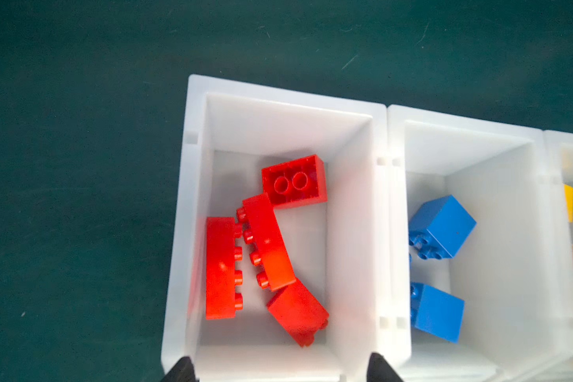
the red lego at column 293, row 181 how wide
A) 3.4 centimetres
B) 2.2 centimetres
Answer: A) 3.4 centimetres
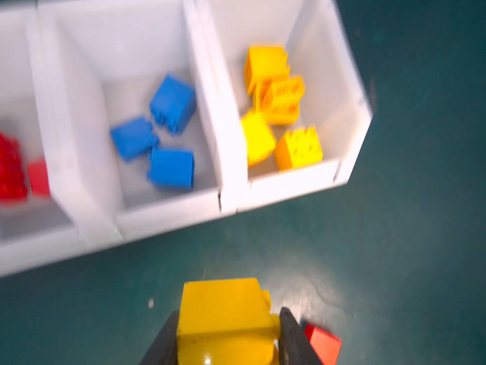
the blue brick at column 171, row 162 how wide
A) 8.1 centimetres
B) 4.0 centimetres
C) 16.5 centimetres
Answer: B) 4.0 centimetres
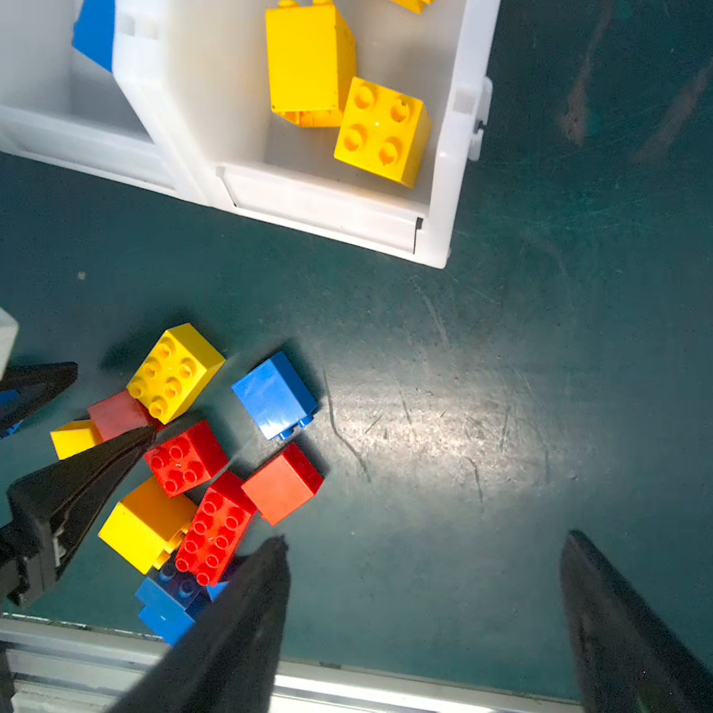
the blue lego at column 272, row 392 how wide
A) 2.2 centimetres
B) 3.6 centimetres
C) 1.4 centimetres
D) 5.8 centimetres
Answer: B) 3.6 centimetres
